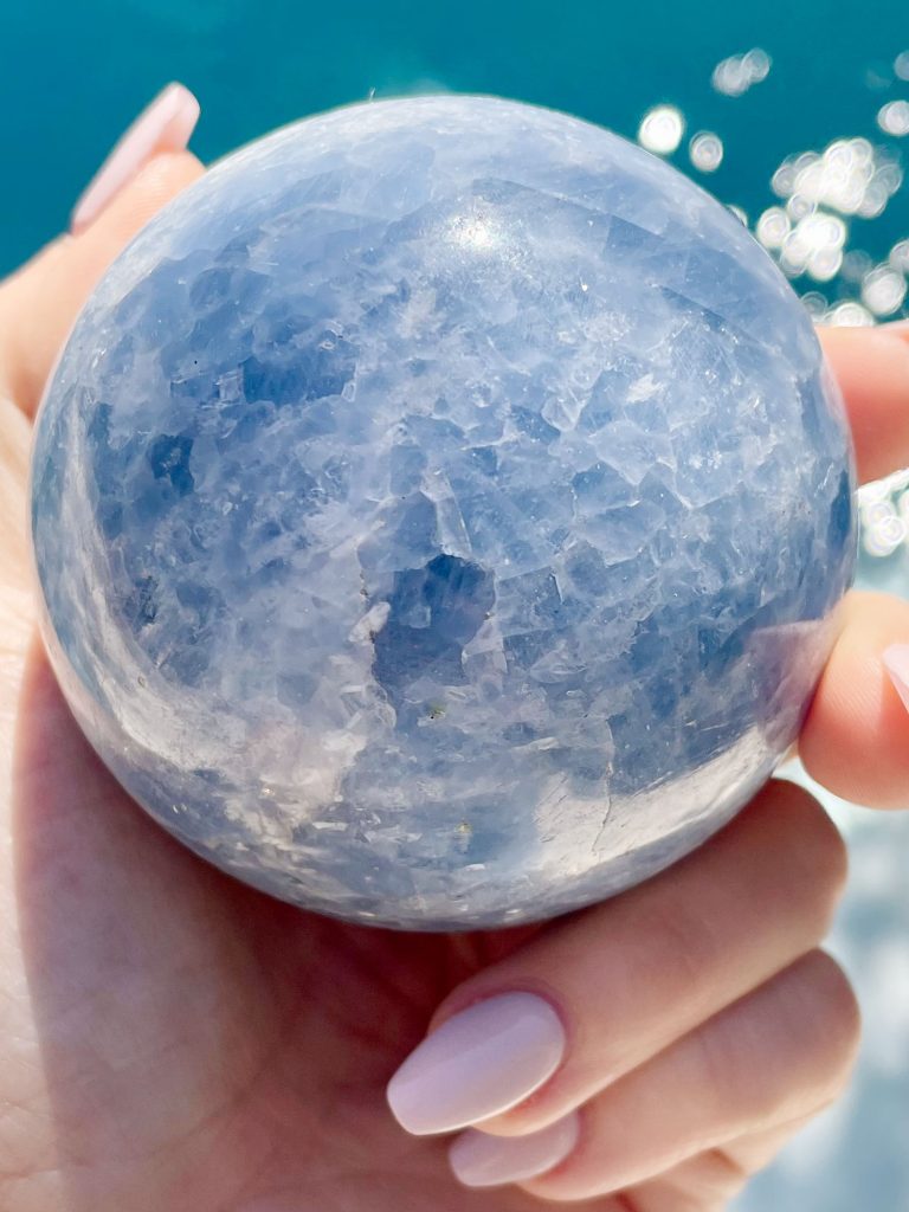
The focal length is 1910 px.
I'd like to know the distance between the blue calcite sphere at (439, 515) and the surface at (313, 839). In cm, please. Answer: 3.4 cm
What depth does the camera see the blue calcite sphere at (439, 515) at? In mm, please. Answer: 165 mm
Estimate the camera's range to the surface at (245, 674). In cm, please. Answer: 17.1 cm
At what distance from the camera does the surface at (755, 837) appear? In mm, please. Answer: 225 mm
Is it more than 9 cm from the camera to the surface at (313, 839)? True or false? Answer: true
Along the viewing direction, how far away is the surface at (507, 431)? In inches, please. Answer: 6.5 in
